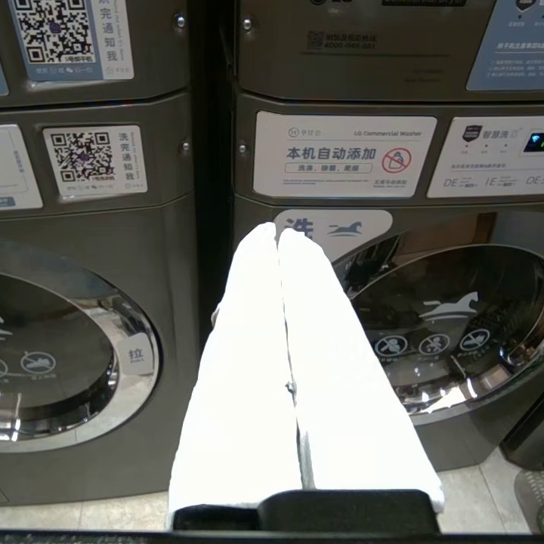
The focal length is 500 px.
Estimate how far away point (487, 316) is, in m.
0.81
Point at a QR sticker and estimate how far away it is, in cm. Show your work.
Location: (44, 44)
Opposite edges: (20, 31), (92, 31)
Size in pixels = 92 - 20 = 72 px
True size: about 6.2 cm
Depth = focal length * true size / size in pixels = 500 * 6.2 / 72 = 43.1 cm
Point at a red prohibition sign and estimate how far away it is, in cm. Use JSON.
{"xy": [397, 159], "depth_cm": 55.8}
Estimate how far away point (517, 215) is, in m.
0.64
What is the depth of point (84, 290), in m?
0.69
